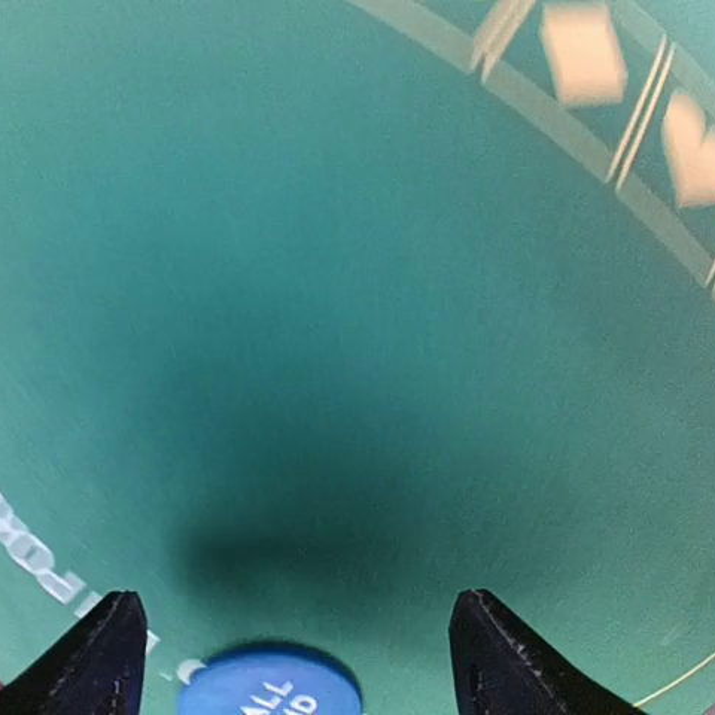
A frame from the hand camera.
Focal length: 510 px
1. Alignment to the blue marker disc, two components please: lateral and vertical.
8 mm left, 35 mm down
2. how far in front of the tool tip is the blue marker disc, along the approach
6 mm
